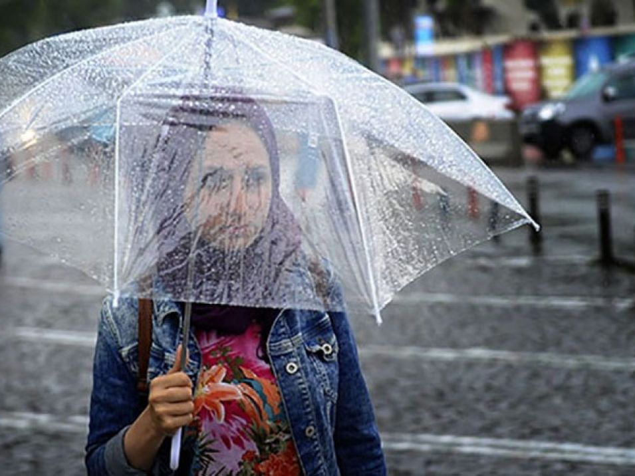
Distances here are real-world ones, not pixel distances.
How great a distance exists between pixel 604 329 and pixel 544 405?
9.12 feet

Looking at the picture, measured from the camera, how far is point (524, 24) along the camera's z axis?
64.1m

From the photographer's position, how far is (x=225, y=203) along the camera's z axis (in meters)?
3.16

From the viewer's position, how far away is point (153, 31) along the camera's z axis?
3.42 m

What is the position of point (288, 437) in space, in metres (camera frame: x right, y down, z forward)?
(-0.06, 0.39, 3.32)

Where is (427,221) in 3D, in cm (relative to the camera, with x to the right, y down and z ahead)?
(24, -4, 364)

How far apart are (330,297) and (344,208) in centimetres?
23

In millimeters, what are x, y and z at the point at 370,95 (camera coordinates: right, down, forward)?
(110, -299, 3547)

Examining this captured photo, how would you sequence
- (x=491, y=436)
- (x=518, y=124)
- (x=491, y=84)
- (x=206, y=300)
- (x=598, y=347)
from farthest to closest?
(x=491, y=84), (x=518, y=124), (x=598, y=347), (x=491, y=436), (x=206, y=300)

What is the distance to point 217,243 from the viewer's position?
3203 millimetres

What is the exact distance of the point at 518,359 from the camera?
1047 centimetres

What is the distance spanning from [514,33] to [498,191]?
61.8 m

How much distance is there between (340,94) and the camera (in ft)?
11.4

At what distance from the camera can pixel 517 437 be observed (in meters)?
8.19

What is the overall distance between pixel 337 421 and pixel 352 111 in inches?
25.2

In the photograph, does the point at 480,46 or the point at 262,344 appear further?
the point at 480,46

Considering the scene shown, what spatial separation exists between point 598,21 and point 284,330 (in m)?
55.7

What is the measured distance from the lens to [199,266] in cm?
318

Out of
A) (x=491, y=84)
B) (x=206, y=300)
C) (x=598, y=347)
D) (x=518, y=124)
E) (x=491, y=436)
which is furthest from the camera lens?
(x=491, y=84)

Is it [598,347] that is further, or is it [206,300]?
[598,347]

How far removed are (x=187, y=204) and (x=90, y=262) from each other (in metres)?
0.25

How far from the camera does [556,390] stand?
30.9 ft

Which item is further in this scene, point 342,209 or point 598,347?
point 598,347
